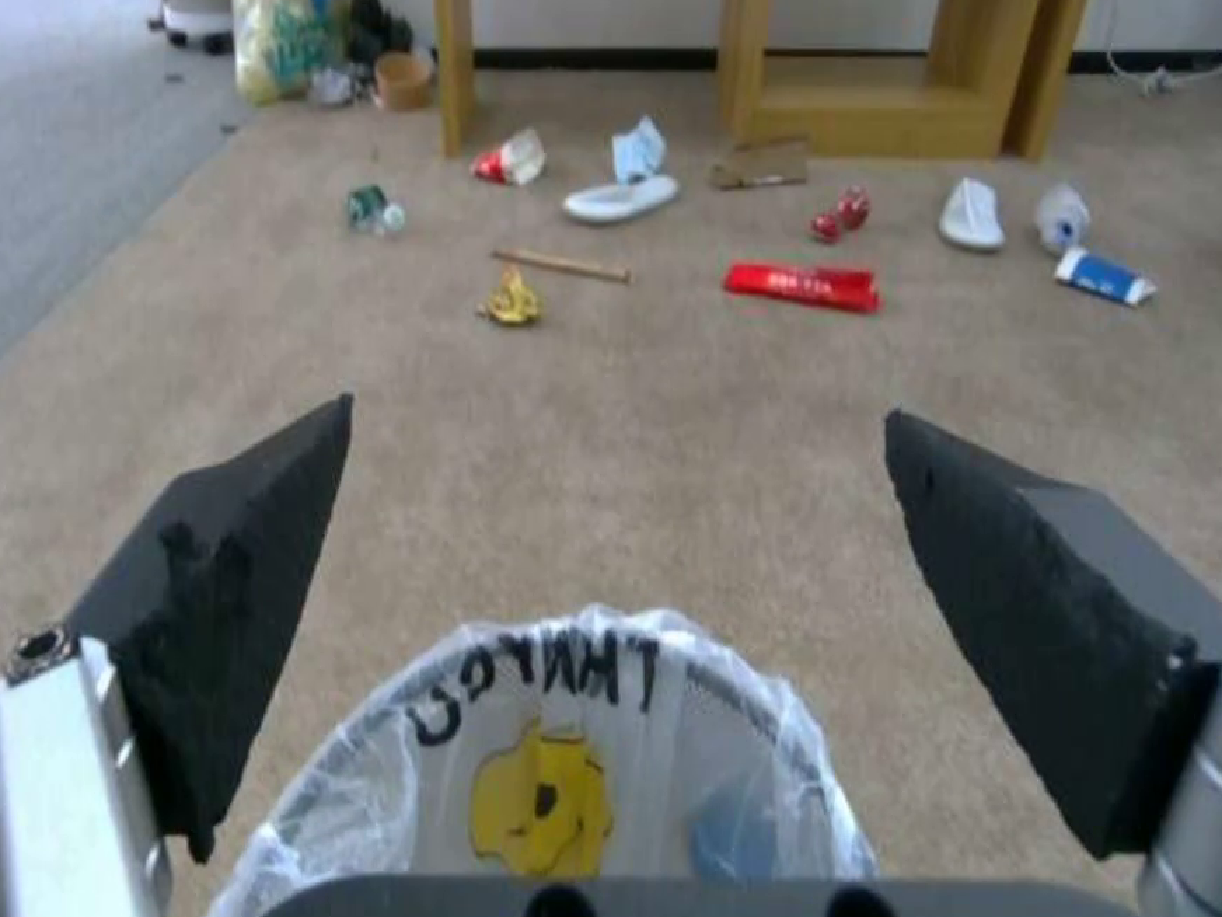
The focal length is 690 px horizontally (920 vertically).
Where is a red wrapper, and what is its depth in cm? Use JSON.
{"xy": [820, 288], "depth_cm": 105.8}
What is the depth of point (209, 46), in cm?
223.8
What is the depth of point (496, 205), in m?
1.35
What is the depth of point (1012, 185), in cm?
141.8
